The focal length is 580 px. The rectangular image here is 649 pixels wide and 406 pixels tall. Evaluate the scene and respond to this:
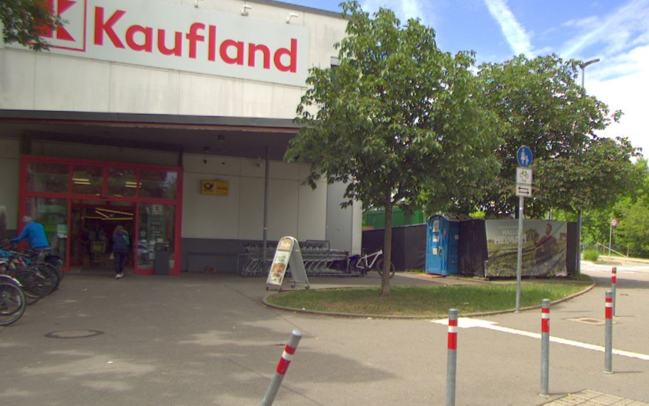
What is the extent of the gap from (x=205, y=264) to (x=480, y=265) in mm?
10032

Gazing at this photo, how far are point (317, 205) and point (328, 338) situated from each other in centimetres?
1552

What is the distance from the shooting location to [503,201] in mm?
23459

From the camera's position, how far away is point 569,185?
17585 millimetres

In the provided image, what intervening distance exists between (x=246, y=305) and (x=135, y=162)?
31.3 ft

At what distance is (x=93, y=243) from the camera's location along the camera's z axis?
23496 millimetres

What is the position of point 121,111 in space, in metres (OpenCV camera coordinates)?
(-7.29, -3.16, 21.54)

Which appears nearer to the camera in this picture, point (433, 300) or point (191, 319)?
point (191, 319)

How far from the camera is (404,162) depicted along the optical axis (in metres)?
12.9

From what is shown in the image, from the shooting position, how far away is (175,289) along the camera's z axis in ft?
48.3

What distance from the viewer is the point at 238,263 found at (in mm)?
19460

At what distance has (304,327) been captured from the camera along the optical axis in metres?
9.42

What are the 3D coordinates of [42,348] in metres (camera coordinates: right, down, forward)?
(-3.60, 1.79, 7.46)

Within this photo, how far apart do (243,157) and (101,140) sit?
16.8ft

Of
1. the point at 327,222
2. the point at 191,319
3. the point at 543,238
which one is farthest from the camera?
the point at 327,222

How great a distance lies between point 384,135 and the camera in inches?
536

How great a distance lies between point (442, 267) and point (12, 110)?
1473cm

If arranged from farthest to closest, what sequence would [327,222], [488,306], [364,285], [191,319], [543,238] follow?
[327,222]
[543,238]
[364,285]
[488,306]
[191,319]

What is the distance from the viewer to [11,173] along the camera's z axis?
66.4 feet

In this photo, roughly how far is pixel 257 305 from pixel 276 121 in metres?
6.86

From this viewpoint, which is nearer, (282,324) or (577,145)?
(282,324)

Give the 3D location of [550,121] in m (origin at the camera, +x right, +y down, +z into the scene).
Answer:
(7.04, -2.41, 18.15)

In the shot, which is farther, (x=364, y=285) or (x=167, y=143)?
(x=167, y=143)
